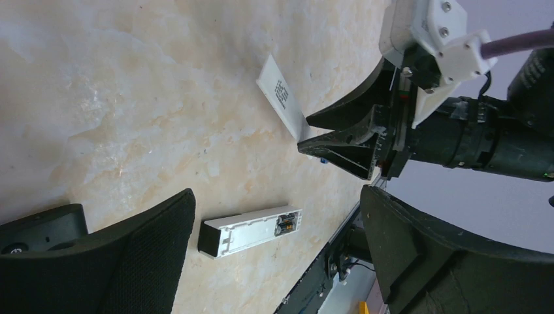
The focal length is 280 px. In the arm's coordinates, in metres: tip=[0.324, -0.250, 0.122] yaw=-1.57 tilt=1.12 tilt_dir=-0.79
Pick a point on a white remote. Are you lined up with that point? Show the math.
White remote: at (248, 229)
Where the gripper would land if it went straight down: (162, 168)
Offset right in the image ≈ 0.072 m
Offset up in the image ≈ -0.071 m
Image right, in the arm's axes = (cos(yaw), sin(yaw)) = (cos(-1.57), sin(-1.57)) = (0.001, -1.000)
Image up, in the arm's axes = (-sin(yaw), cos(yaw)) = (1.000, 0.001)
Move = offset right * image right + offset up * image up = 0.072 * (0.001, -1.000) + (-0.071) * (1.000, 0.001) = (-0.071, -0.072) m
Target = tip + move = (0.324, -0.250) + (-0.071, -0.072) = (0.253, -0.322) m
Length of the move = sqrt((-0.071)^2 + (-0.072)^2) = 0.101 m
Lined up (within 0.02 m)? 0.101 >= 0.02, so no
